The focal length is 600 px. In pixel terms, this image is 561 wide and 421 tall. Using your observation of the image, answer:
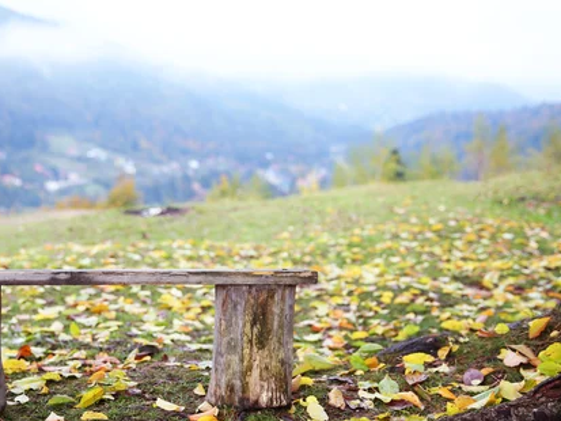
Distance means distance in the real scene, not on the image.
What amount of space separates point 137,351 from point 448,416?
227 cm

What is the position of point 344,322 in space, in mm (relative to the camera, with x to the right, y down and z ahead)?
(546, 963, 5229)

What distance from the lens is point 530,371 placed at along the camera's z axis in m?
3.34

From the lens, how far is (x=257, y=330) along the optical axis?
3.13 meters

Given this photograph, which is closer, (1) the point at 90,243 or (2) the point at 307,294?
(2) the point at 307,294

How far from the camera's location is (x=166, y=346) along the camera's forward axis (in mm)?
4592

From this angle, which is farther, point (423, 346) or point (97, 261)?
point (97, 261)

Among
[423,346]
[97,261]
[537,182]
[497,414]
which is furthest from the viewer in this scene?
[537,182]

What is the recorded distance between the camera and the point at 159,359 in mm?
4190

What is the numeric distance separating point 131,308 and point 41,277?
9.24ft

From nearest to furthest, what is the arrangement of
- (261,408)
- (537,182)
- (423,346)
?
(261,408), (423,346), (537,182)

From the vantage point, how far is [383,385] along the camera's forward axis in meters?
3.43

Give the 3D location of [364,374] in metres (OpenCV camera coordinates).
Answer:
(0.52, 1.02, 3.79)

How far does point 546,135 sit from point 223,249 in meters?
54.7

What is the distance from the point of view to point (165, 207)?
14668mm

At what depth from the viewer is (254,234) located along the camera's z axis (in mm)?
11258

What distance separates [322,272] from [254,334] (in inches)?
175

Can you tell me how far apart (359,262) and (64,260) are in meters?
4.09

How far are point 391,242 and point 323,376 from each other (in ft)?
17.9

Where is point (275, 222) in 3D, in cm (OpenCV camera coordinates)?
(-12, 24, 1242)

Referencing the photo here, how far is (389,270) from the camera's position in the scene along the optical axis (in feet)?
23.8

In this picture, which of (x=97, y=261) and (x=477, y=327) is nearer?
(x=477, y=327)

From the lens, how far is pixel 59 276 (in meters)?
3.03
